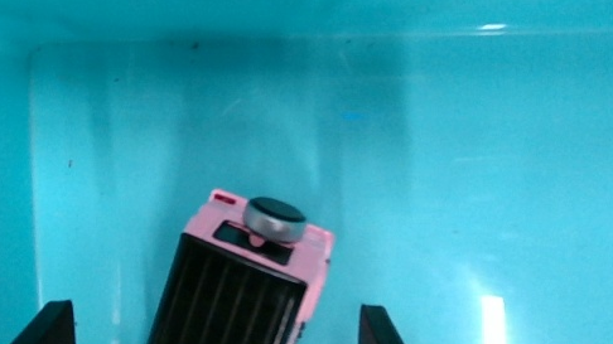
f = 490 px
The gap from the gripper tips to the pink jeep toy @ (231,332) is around 7 mm.
